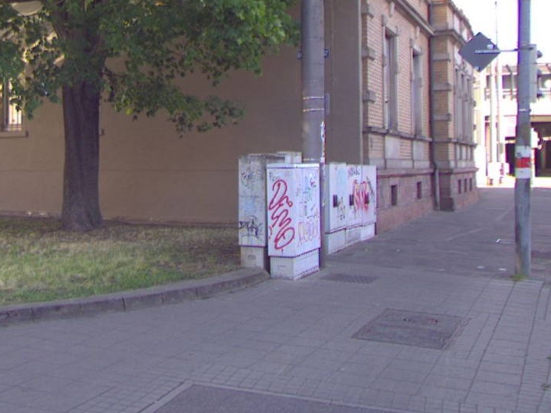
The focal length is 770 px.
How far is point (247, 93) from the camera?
1677cm

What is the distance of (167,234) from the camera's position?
43.4 ft

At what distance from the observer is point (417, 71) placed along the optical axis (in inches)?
878

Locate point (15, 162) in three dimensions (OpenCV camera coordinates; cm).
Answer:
(-658, -103, 1895)

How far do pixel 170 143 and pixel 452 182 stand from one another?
9.74 meters

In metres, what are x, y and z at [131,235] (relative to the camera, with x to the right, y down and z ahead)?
(-2.44, 0.49, 13.01)

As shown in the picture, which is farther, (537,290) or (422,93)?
(422,93)

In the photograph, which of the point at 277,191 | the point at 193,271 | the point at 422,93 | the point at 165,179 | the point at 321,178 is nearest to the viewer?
the point at 193,271

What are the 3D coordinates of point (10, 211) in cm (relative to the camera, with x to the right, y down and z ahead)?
(-674, 17, 1907)

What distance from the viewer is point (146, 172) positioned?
1772 centimetres

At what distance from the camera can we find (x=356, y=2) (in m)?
15.9

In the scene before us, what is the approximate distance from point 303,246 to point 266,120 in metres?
7.00

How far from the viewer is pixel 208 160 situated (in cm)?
1716

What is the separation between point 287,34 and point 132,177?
24.2 ft

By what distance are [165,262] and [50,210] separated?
953 cm

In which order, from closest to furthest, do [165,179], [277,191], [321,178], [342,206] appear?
1. [277,191]
2. [321,178]
3. [342,206]
4. [165,179]

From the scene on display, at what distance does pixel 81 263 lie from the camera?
30.9 feet

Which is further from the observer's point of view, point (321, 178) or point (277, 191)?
point (321, 178)

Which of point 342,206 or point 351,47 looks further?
point 351,47

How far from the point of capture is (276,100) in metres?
16.6

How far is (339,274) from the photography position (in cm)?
1030

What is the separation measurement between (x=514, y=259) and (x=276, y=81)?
20.2 ft

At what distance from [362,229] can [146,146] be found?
5616 mm
